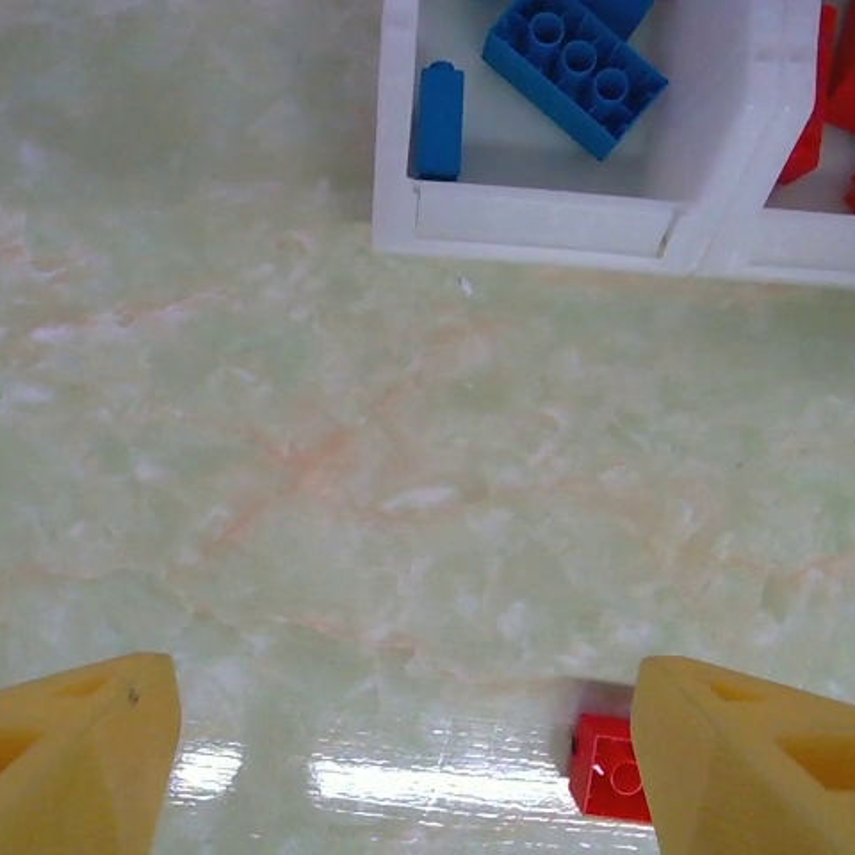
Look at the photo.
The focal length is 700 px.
Q1. How far does the TCP still need to travel forward to reach the level of the loose red lego? No need to be exact.
A1. 4 inches

Q2. In the wrist-mounted camera's frame, is an up or a down shift needed to point at the loose red lego?
A2. Down

Q3. Sideways distance, fingertips to the loose red lego? No need to be exact.
A3. Right: 3 inches

